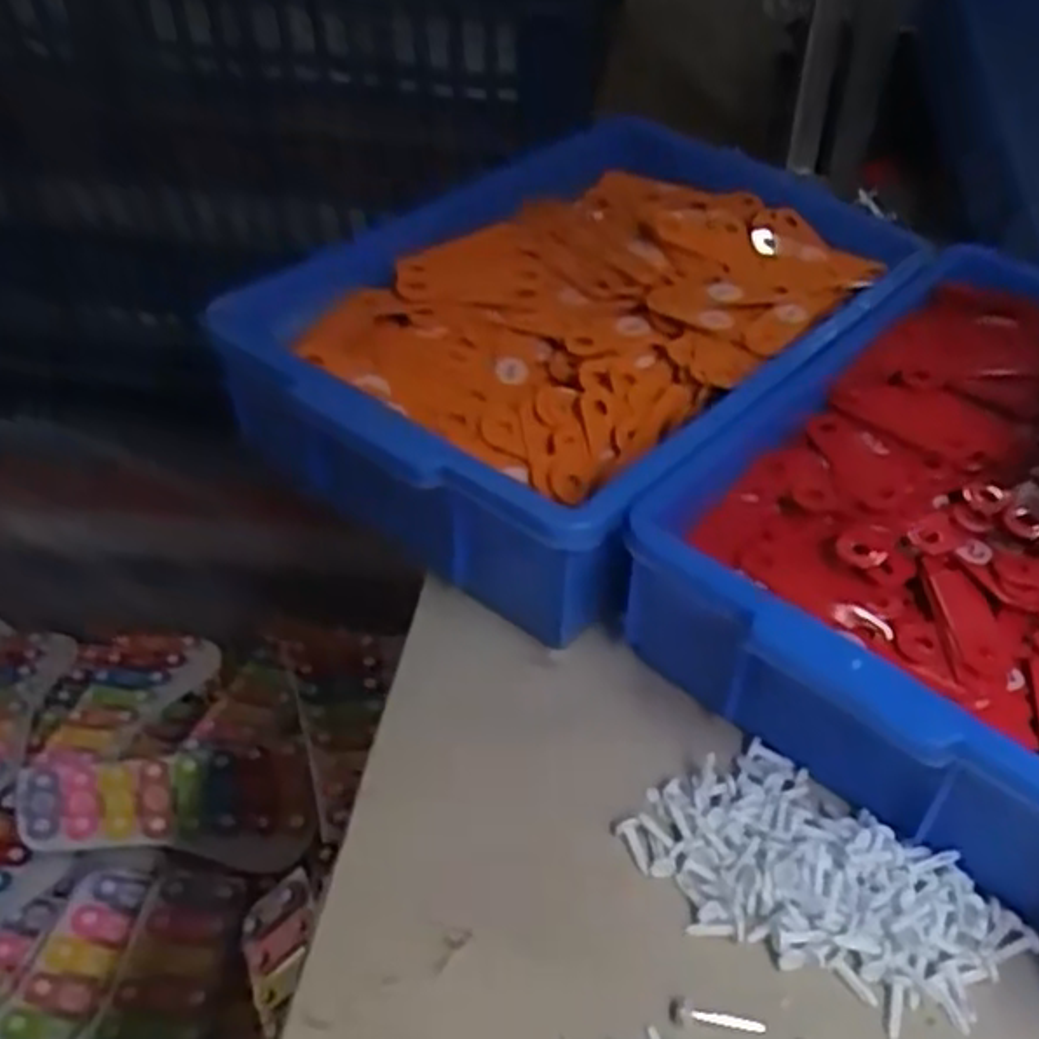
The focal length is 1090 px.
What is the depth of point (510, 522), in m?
0.573
